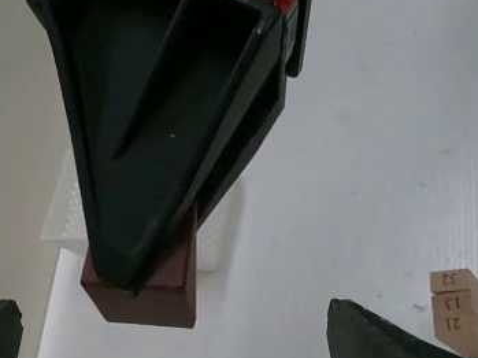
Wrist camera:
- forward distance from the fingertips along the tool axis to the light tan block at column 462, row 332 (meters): 0.090
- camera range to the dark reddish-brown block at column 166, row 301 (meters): 0.151
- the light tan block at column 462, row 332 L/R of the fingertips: right
